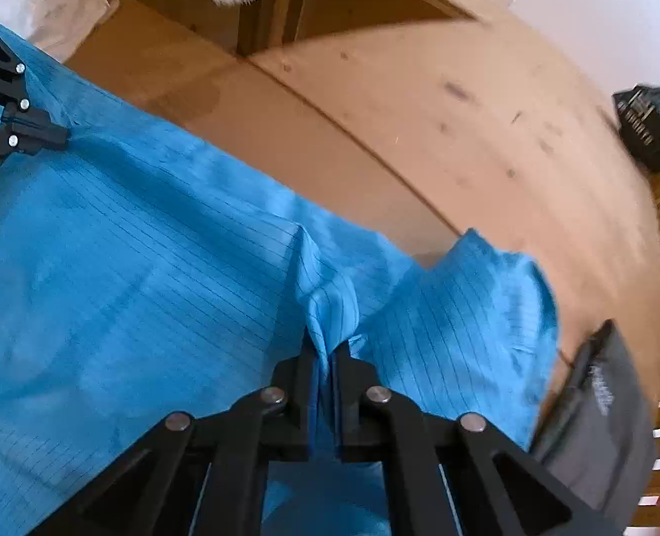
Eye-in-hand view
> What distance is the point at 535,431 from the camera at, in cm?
15 cm
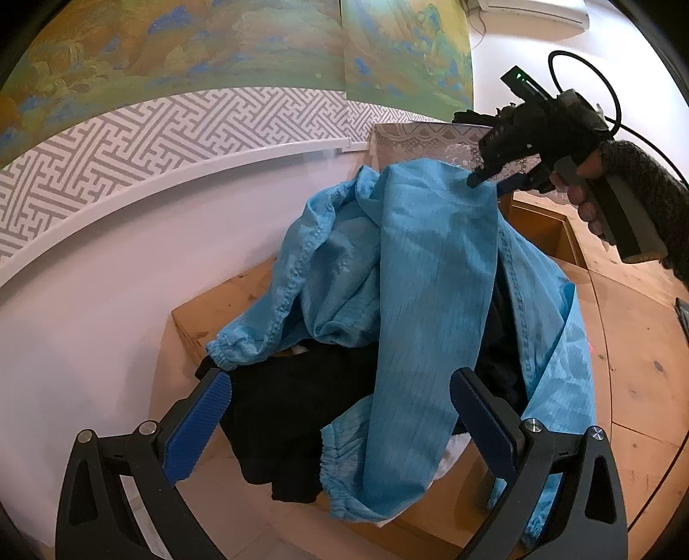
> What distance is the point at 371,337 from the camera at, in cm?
24 cm
